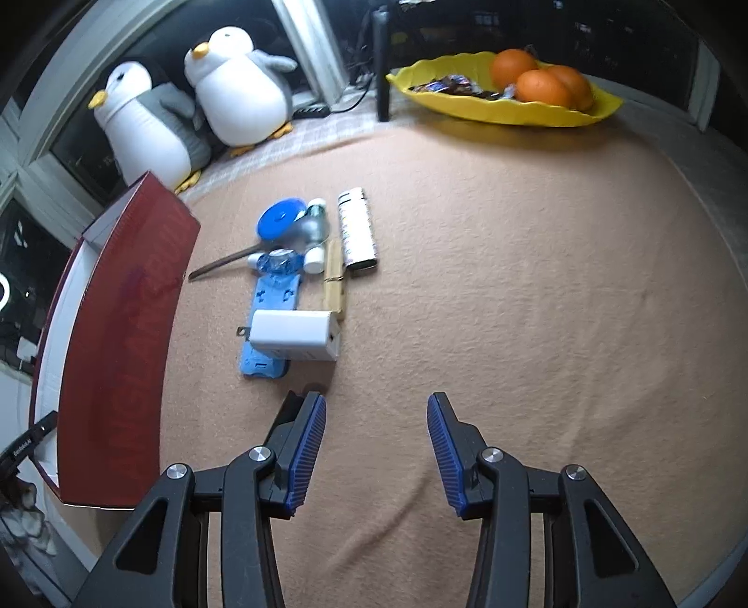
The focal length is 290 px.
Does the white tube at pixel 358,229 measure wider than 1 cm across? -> yes
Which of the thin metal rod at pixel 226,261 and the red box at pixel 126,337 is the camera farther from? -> The thin metal rod is deeper.
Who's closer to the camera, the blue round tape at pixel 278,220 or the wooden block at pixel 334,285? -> I'd say the wooden block.
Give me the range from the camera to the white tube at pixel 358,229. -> Roughly 20.9 cm from the viewpoint.
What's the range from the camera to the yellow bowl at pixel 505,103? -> It's 18.7 cm away.
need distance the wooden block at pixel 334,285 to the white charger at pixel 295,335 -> Looks like 5.2 cm.
